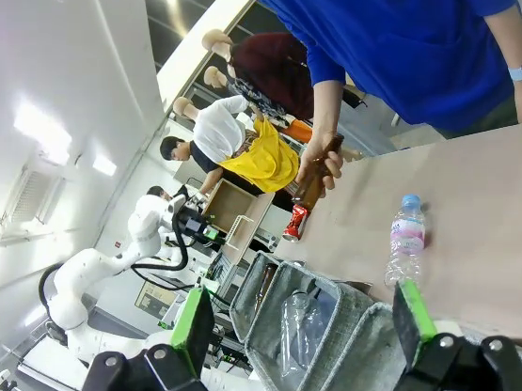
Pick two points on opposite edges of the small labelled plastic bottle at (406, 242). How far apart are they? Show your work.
Real span ~ 5.2 cm
Opposite edges: (390, 240), (423, 244)
Apparent span = sqrt((423 - 390)**2 + (244 - 240)**2) = 33 px
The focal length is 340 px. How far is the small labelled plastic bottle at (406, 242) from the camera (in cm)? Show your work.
Distance = focal length * real span / apparent span = 340 * 5.2 / 33 = 53.6 cm
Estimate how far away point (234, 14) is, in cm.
541.0
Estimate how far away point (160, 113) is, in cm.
518.5
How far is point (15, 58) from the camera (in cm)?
146.6
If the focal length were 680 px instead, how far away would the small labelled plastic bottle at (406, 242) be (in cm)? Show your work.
Distance = focal length * real span / apparent span = 680 * 5.2 / 33 = 107.2 cm
